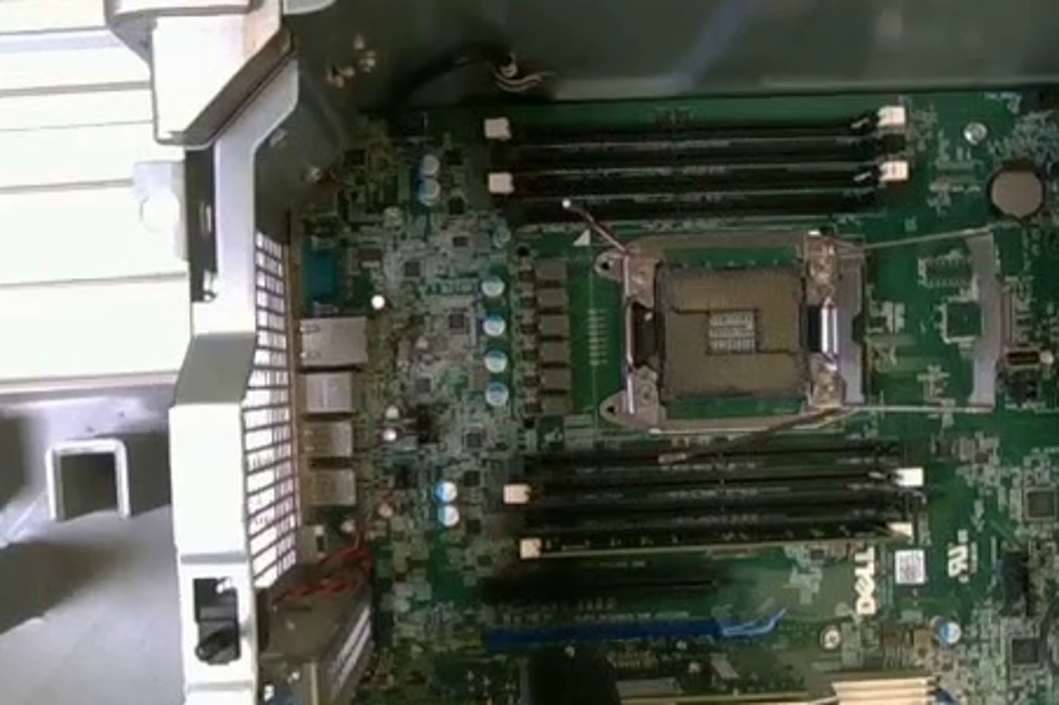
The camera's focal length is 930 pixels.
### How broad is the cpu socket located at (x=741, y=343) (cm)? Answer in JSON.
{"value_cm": 8.7}

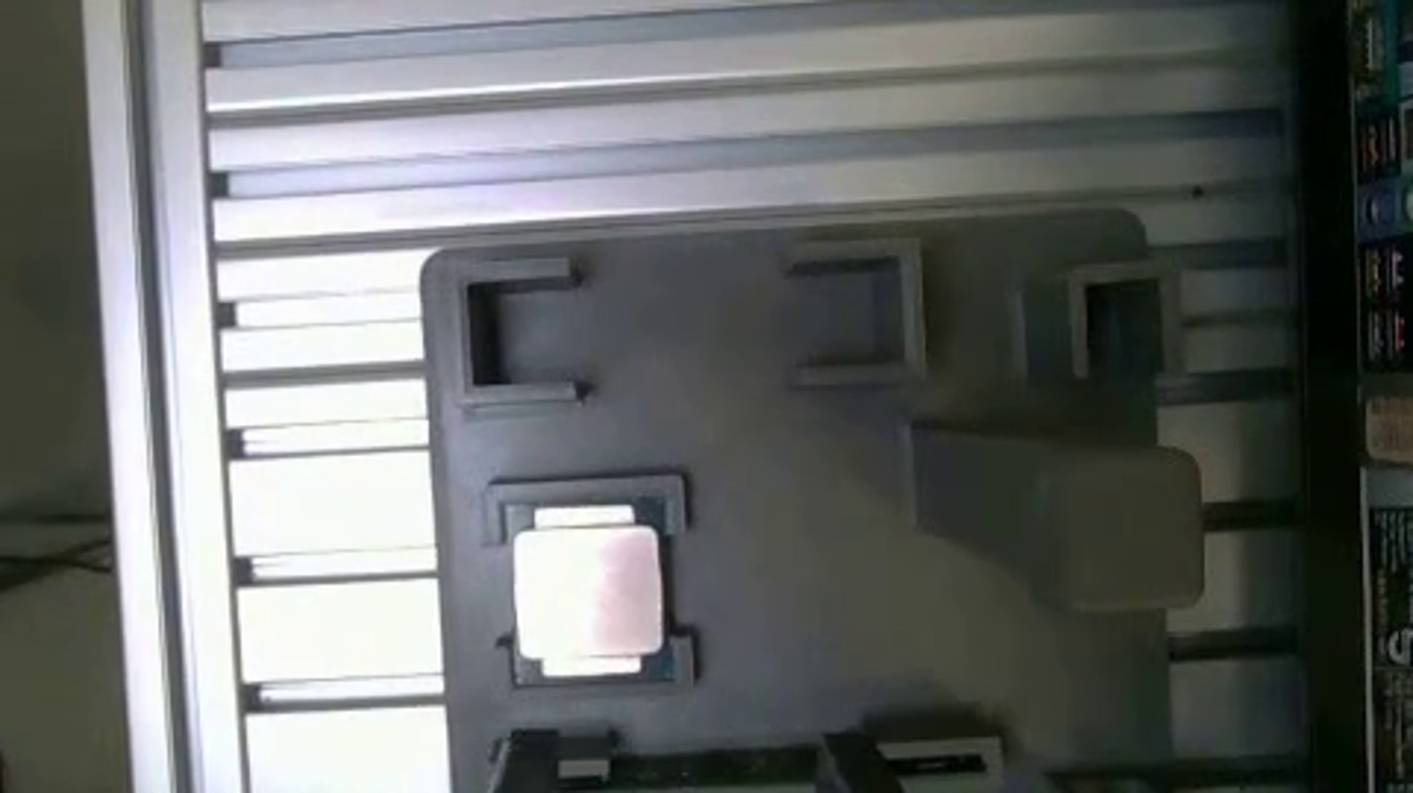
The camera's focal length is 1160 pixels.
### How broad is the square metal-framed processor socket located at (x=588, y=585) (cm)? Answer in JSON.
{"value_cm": 4.2}

